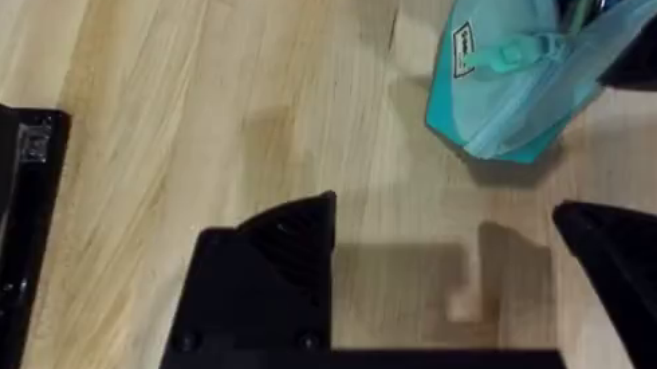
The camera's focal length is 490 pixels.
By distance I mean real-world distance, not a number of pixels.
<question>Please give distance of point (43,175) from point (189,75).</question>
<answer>117mm.</answer>
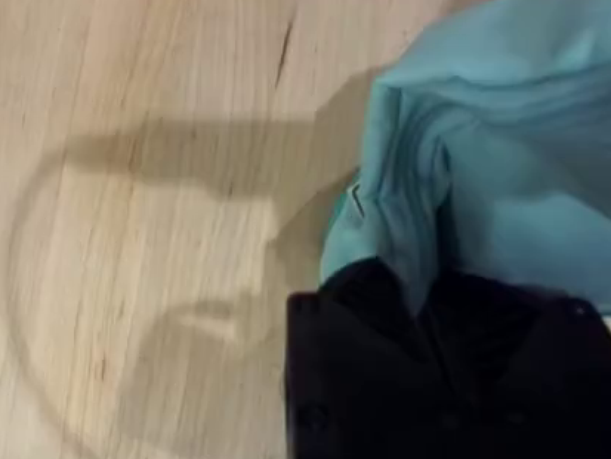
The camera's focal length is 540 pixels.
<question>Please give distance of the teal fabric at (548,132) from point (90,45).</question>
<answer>201mm.</answer>
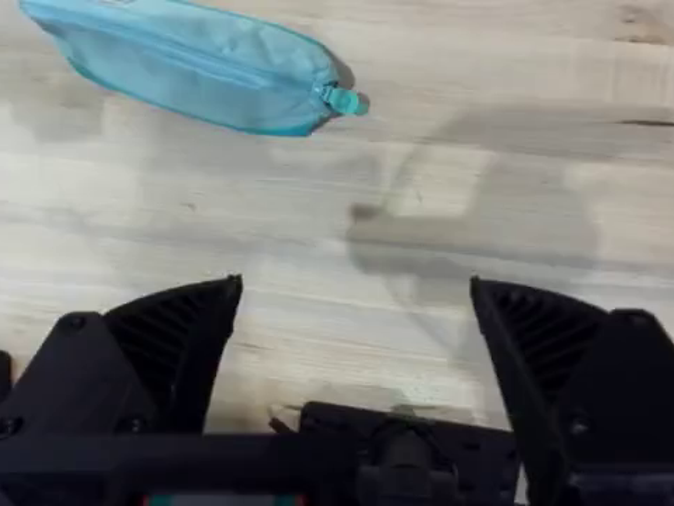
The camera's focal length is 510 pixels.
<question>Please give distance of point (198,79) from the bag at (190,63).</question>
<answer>15mm.</answer>
